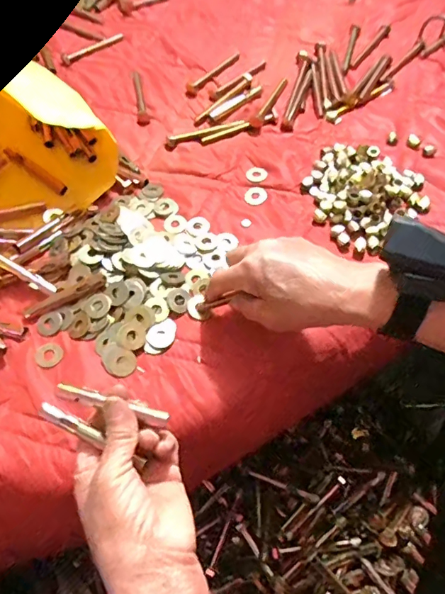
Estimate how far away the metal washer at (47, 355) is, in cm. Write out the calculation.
Endpoints: (34, 355), (63, 355)
Actual span ≈ 2.6 cm
Span in the image = 63 − 34 = 29 px
Focal length ≈ 460 px
Depth = focal length × actual span / span in the image = 460 × 2.6 / 29 = 41.2 cm
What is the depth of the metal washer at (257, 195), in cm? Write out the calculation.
Endpoints: (244, 196), (267, 196)
Actual span ≈ 2.6 cm
Span in the image = 267 − 244 = 23 px
Depth = focal length × actual span / span in the image = 460 × 2.6 / 23 = 52.0 cm
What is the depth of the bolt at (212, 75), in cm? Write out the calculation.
Endpoints: (186, 95), (237, 53)
Actual span ≈ 9.0 cm
Span in the image = √((237 − 186)² + (95 − 53)²) = 66 px
Depth = focal length × actual span / span in the image = 460 × 9.0 / 66 = 62.7 cm
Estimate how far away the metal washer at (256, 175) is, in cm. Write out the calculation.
Endpoints: (245, 175), (267, 175)
Actual span ≈ 2.6 cm
Span in the image = 267 − 245 = 22 px
Depth = focal length × actual span / span in the image = 460 × 2.6 / 22 = 54.4 cm
